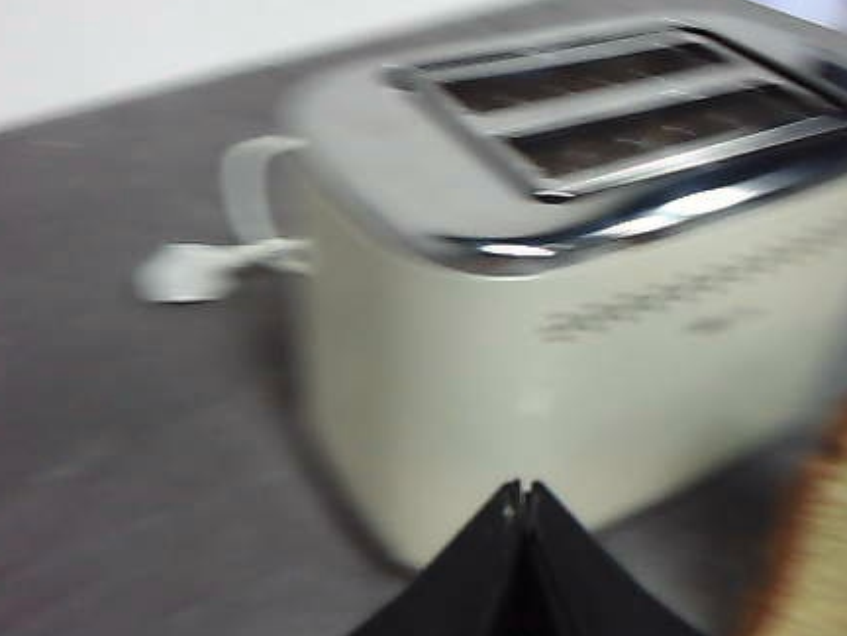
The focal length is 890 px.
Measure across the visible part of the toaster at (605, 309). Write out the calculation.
Real size ≈ 21.7 cm
Edge pixels: (546, 31), (646, 503)
Apparent size = √((646 − 546)² + (503 − 31)²) = 482 px
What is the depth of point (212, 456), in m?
0.432
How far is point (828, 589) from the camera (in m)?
0.323
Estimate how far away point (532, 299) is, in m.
0.275
